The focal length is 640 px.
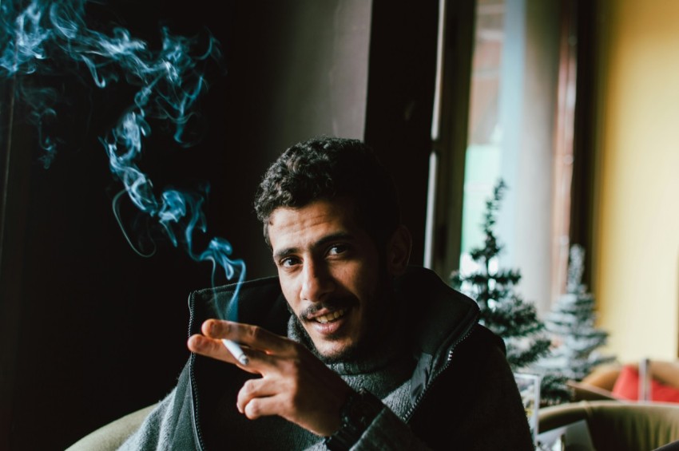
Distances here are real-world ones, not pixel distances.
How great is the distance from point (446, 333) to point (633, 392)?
2.49 m

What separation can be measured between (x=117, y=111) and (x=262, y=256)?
2.19 ft

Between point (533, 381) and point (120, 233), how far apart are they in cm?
131

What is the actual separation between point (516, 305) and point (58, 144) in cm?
155

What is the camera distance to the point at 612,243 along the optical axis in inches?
230

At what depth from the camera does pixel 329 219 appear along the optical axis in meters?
1.39

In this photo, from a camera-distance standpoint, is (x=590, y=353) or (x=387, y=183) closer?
(x=387, y=183)

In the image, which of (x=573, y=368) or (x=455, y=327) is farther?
(x=573, y=368)

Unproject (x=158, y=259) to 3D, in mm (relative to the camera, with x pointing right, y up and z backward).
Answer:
(-573, -106, -2023)

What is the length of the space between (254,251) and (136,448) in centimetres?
85

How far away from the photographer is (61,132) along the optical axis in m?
1.72

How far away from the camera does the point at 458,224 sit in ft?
10.9

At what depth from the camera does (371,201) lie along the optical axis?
145 centimetres

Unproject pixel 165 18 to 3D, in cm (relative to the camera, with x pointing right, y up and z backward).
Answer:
(-54, 64, -198)

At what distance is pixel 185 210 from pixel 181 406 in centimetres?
86

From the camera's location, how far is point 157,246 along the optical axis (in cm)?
201

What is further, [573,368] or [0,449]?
[573,368]

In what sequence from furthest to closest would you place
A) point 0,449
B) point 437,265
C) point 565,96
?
1. point 565,96
2. point 437,265
3. point 0,449

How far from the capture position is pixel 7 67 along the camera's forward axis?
158 centimetres

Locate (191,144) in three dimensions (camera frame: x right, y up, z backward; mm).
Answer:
(-494, 272, -2131)

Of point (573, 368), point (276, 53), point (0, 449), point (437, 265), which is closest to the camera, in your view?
point (0, 449)

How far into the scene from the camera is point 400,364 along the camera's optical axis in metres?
1.47

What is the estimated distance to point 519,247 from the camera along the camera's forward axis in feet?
17.3
